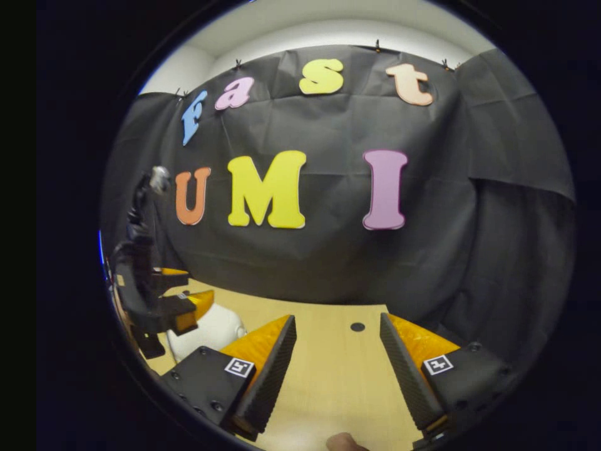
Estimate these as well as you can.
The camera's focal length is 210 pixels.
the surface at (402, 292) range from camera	27.1 inches.
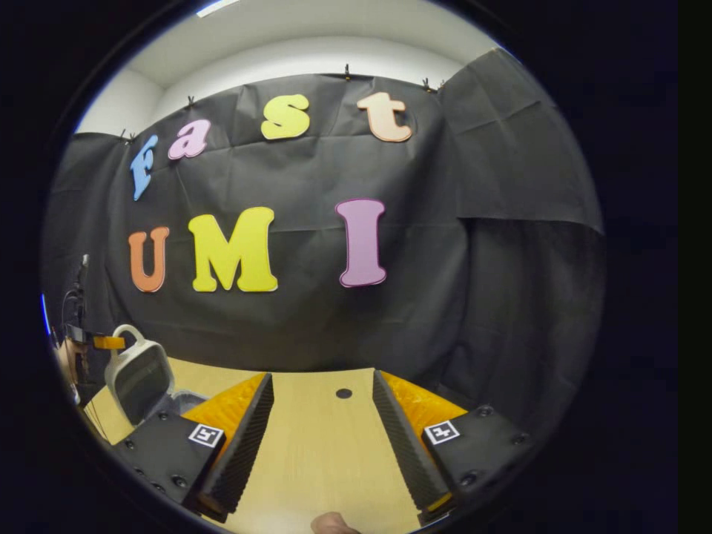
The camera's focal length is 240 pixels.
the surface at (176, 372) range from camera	26.2 inches.
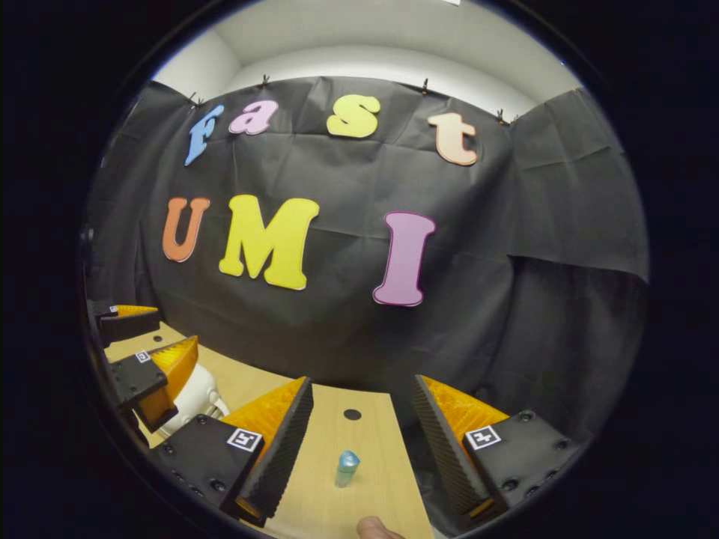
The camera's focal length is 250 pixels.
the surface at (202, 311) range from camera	28.8 inches.
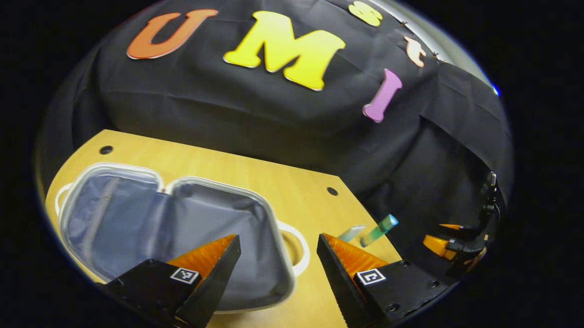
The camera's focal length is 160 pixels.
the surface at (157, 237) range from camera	5.9 inches.
